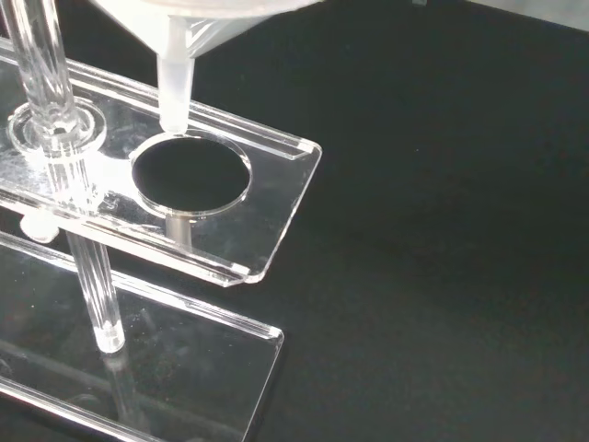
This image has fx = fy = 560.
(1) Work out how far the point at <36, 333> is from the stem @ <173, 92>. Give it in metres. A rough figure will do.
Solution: 0.22 m
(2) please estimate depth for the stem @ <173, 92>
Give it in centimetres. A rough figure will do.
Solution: 20 cm
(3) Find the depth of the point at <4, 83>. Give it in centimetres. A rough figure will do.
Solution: 23 cm
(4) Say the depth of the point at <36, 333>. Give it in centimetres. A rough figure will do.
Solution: 35 cm
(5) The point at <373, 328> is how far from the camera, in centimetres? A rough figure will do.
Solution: 39 cm
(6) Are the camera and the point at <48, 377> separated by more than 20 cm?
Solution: Yes
